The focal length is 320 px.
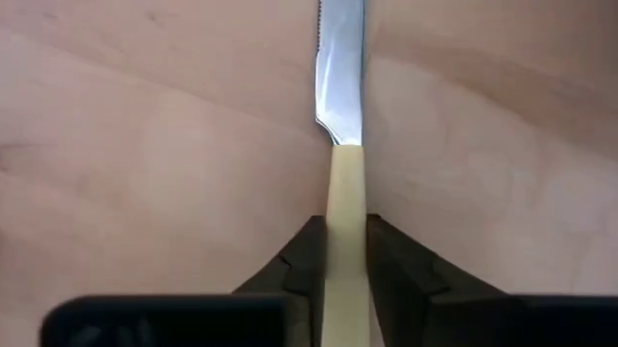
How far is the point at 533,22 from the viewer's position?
105mm

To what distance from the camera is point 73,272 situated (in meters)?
0.107

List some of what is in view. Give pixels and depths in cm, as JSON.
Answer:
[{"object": "knife", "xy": [342, 104], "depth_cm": 10.7}]

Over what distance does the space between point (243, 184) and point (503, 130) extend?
0.293 ft

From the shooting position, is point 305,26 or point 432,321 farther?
point 305,26

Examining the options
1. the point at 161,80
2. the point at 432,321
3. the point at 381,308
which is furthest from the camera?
the point at 161,80

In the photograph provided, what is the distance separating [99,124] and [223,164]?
0.044m

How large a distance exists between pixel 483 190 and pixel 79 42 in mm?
144

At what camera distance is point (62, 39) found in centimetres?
10.6

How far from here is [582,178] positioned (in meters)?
0.106

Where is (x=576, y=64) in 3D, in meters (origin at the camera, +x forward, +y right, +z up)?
(0.105, 0.090, 0.037)

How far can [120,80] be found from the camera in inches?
4.17

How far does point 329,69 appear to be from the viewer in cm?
10.7

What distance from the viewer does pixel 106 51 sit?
106 millimetres

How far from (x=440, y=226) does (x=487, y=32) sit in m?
0.067

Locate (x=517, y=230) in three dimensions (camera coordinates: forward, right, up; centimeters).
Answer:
(10.5, 7.0, -1.9)

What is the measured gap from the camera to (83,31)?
0.106 m

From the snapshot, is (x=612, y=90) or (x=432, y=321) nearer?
(x=432, y=321)
